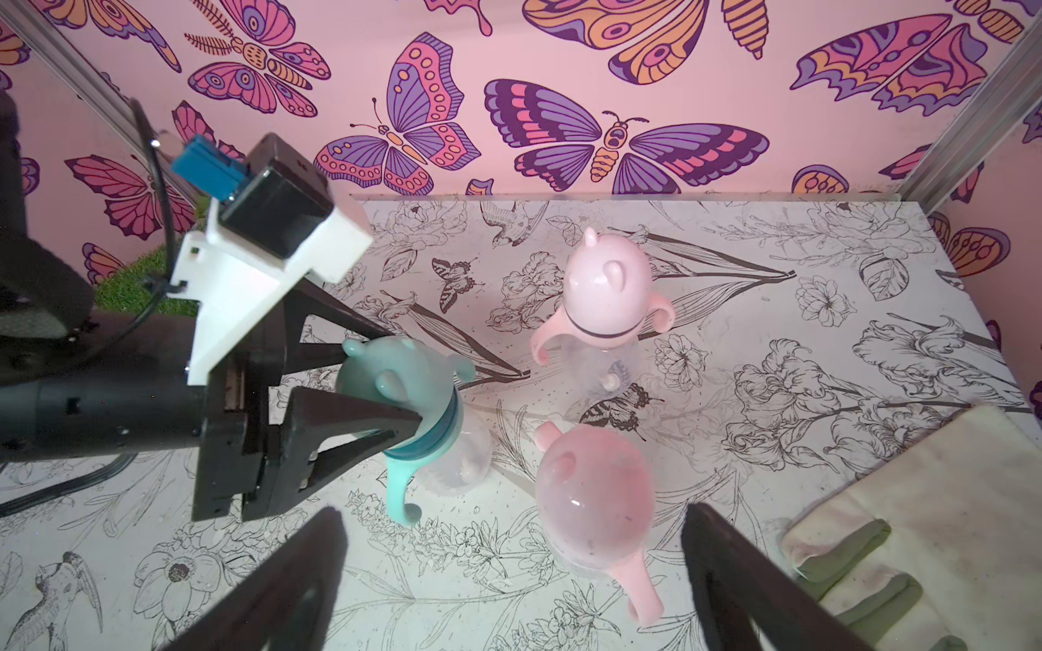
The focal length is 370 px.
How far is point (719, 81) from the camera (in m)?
0.441
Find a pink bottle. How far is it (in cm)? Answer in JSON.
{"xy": [595, 496], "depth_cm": 17.9}
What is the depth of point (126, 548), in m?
0.390
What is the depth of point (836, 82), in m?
0.421
